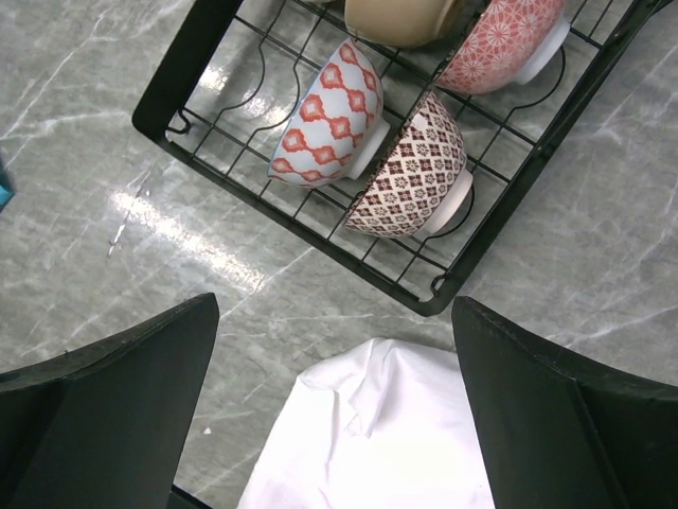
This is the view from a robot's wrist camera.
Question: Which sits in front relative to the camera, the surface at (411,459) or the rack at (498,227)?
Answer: Looks like the rack at (498,227).

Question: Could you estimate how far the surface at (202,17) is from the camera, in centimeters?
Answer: Roughly 32.0cm.

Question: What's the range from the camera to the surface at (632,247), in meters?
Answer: That's 0.361m.

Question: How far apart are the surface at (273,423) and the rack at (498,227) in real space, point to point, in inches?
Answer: Approximately 11.2in.

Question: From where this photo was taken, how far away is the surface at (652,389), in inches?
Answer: Close to 2.6in.

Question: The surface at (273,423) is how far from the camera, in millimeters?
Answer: Around 412mm.

